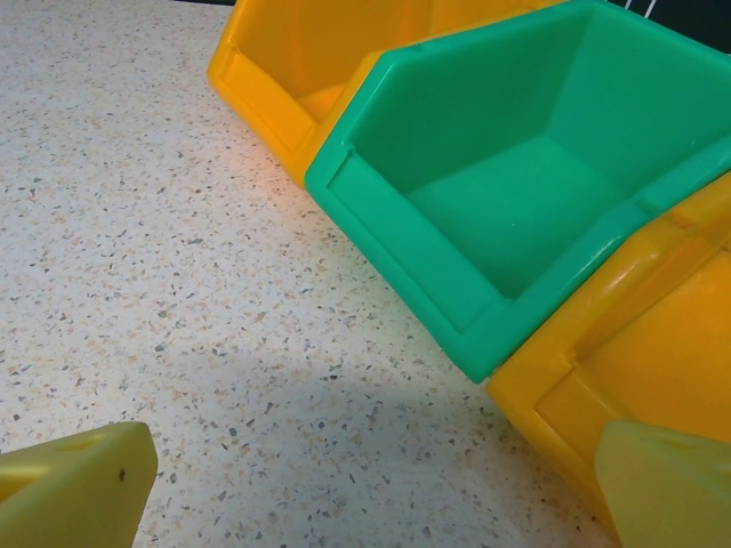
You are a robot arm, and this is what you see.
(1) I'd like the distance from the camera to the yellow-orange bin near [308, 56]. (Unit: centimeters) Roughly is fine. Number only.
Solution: 29
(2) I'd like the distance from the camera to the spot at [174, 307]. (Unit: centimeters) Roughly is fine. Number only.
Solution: 20
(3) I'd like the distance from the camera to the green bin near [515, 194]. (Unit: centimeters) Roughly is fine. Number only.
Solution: 25
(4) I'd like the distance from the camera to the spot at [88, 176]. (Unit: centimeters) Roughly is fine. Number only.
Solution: 25
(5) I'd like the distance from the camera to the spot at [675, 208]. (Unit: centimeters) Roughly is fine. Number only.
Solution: 13
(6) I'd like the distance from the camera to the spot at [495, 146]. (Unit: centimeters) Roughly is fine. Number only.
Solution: 26
